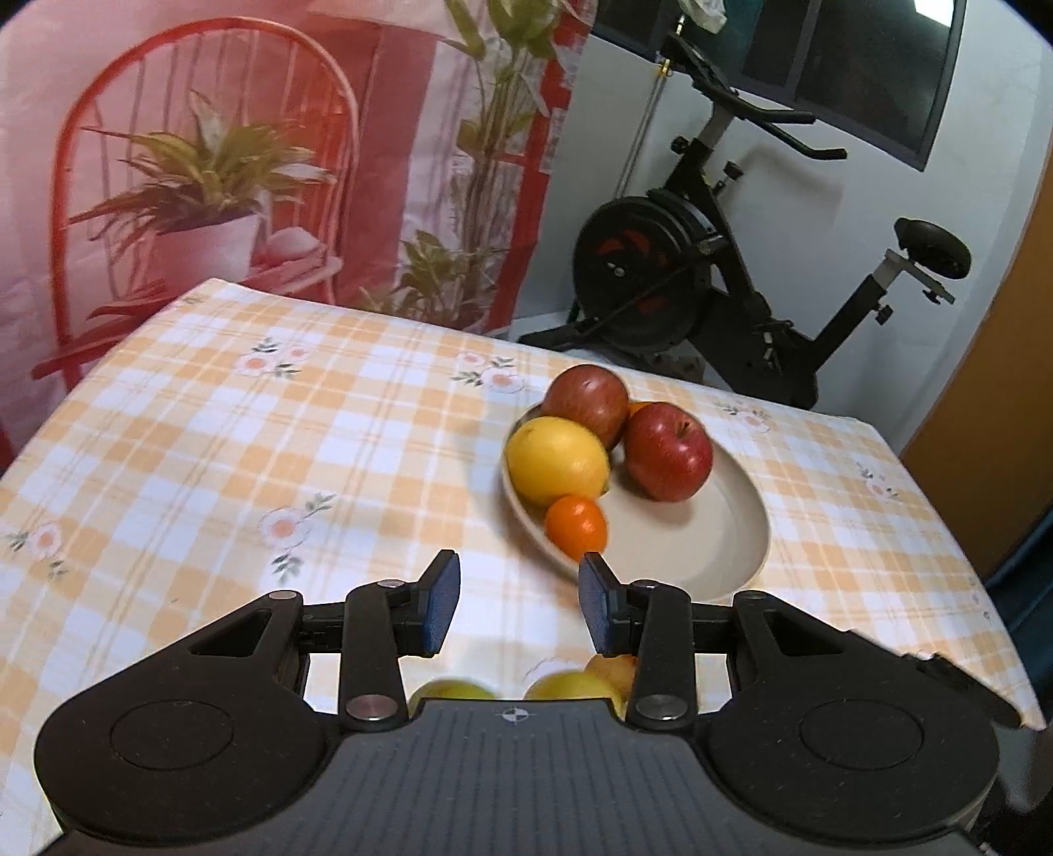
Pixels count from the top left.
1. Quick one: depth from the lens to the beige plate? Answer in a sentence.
It's 31.6cm away.
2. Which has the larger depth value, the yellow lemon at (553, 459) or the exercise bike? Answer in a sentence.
My answer is the exercise bike.
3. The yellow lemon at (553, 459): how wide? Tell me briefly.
About 6.0cm, judging by the image.
